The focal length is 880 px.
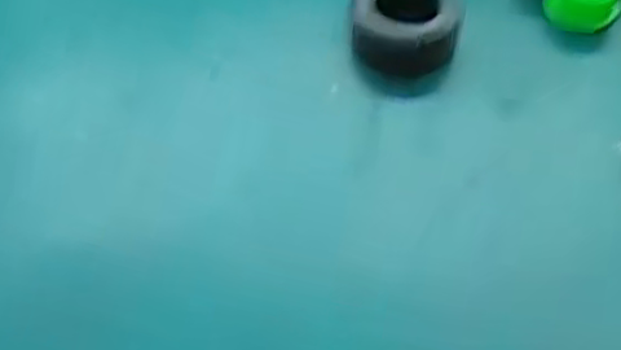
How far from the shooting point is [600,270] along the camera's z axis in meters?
0.333

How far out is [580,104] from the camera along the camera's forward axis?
0.382m

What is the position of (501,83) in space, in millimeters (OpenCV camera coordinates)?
(85, -41, 388)

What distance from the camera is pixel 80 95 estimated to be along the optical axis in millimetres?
389

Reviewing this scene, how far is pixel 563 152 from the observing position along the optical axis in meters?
0.364

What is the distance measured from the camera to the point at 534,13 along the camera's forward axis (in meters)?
0.418

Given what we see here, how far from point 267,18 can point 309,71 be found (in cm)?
4.0

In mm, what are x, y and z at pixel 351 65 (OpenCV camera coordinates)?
(19, -48, 393)

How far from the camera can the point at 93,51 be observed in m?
0.404

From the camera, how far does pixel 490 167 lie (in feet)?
1.190

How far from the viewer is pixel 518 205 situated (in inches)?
13.86

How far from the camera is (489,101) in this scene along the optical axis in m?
0.382

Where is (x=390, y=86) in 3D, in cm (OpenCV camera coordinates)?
(3.5, -3.9, 38.6)
